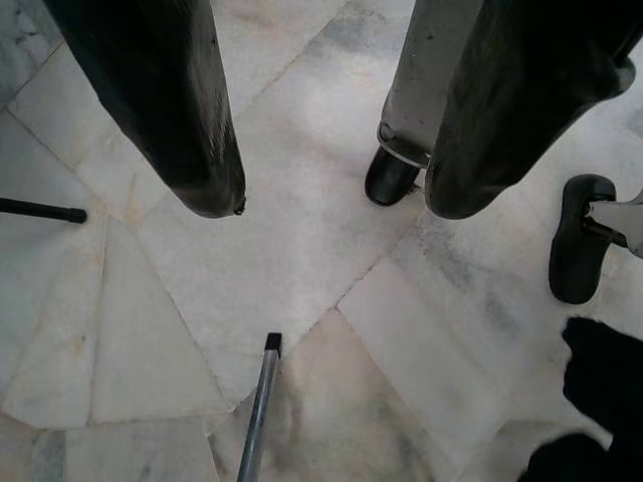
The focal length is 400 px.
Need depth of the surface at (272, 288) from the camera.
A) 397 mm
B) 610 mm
B
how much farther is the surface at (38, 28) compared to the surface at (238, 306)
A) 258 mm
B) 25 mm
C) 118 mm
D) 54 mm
C
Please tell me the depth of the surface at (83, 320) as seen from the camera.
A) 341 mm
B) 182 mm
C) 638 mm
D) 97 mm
C
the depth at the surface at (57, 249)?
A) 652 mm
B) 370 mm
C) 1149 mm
A
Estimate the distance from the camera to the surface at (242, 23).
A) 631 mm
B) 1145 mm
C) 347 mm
A
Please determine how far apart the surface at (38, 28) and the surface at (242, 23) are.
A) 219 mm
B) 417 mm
B
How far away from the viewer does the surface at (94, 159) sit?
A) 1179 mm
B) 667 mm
B
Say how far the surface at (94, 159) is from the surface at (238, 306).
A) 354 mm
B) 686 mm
A
